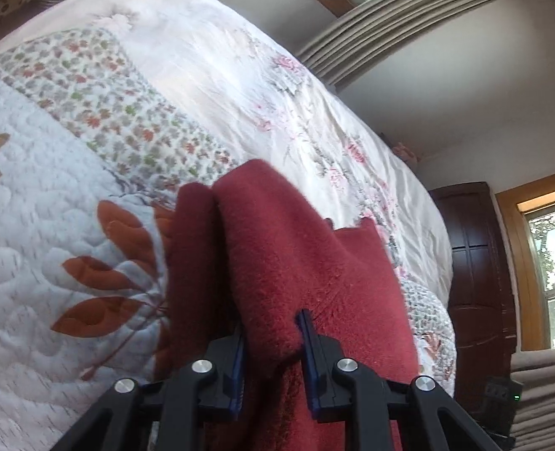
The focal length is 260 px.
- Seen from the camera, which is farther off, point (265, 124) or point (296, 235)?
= point (265, 124)
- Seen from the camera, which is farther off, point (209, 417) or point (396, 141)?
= point (396, 141)
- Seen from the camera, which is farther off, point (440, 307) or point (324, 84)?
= point (324, 84)
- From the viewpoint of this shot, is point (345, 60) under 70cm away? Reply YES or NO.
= NO.
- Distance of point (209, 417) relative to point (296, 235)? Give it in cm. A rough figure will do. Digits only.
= 12
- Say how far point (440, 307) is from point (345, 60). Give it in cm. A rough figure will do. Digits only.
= 138
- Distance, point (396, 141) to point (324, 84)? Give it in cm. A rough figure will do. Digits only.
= 72
